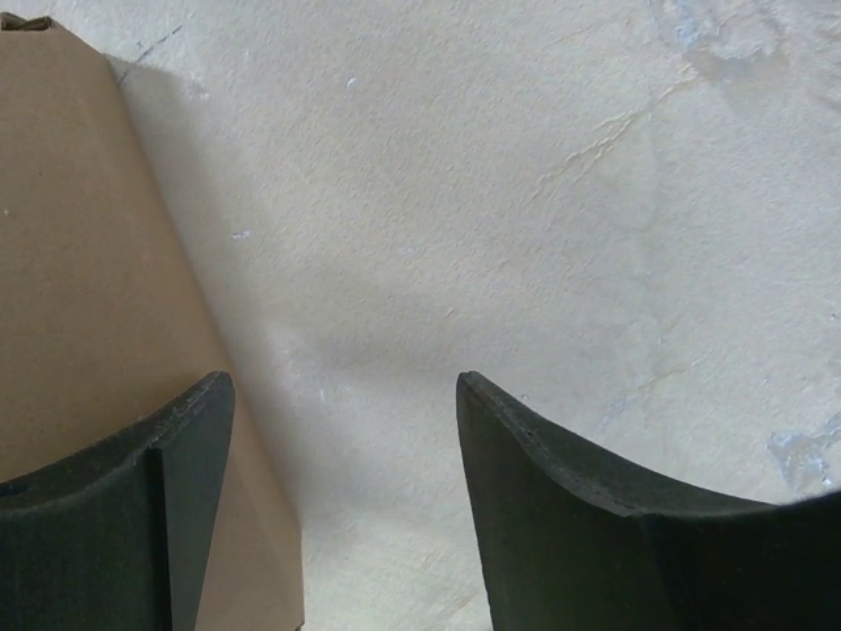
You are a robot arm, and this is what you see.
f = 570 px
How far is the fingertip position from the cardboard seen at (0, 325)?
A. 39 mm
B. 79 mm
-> B. 79 mm
